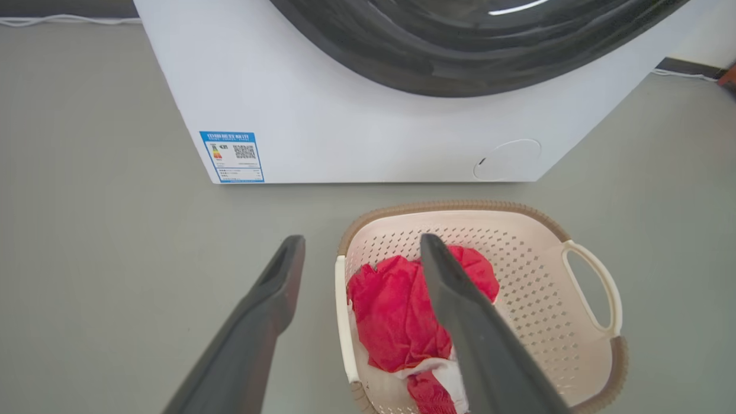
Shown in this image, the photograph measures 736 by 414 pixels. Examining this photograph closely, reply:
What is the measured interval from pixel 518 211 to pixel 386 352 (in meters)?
0.24

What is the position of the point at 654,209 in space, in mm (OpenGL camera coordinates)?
(716, -5, -702)

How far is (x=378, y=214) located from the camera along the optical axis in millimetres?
333

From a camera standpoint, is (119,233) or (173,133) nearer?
(119,233)

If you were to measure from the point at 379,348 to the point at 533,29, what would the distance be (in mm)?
404

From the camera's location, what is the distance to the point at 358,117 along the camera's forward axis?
15.43 inches

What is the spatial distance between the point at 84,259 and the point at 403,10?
19.50 inches

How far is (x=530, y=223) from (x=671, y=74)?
1366 millimetres

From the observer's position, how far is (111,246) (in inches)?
15.26

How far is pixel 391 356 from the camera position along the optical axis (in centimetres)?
35.5

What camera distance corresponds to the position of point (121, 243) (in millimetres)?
392

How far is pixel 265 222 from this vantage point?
0.46m

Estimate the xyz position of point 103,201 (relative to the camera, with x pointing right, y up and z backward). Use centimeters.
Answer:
(-39.6, 0.8, -42.0)

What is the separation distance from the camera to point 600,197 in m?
0.68

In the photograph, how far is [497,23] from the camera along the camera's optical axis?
0.30 metres

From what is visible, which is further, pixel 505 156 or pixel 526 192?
pixel 526 192

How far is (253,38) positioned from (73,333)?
1.315 ft

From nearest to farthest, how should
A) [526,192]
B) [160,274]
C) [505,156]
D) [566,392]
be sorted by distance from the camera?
[566,392], [160,274], [505,156], [526,192]

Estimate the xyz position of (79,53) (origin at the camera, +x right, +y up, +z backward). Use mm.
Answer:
(-599, 321, -580)

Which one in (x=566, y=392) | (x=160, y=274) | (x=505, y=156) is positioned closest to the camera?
(x=566, y=392)

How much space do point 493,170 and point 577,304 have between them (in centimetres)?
26.3

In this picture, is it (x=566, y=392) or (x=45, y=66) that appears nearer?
(x=566, y=392)

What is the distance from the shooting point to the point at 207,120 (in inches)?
14.65
